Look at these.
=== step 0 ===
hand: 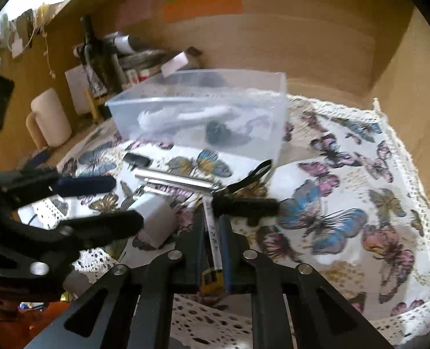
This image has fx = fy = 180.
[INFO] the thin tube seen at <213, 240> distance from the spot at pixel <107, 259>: 105 mm
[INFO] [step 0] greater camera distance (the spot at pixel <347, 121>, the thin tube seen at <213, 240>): the spot at pixel <347, 121>
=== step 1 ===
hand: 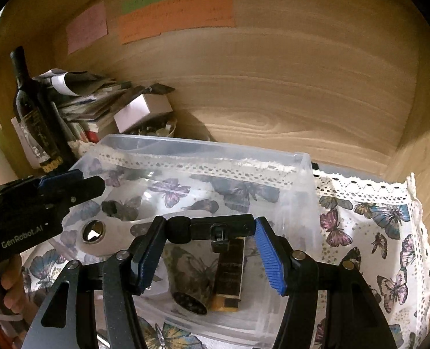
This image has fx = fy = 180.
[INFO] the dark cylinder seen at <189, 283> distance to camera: 141 mm
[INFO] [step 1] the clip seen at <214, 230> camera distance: 110 mm
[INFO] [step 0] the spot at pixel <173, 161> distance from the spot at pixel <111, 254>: 132 mm
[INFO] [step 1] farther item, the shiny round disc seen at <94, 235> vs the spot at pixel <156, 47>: the spot at pixel <156, 47>
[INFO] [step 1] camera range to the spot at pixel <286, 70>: 206 mm
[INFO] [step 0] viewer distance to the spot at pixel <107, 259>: 127 mm
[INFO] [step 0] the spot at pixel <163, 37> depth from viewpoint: 359 mm
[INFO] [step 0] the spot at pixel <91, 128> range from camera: 357 mm
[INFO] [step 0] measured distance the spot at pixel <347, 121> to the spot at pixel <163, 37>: 483 mm
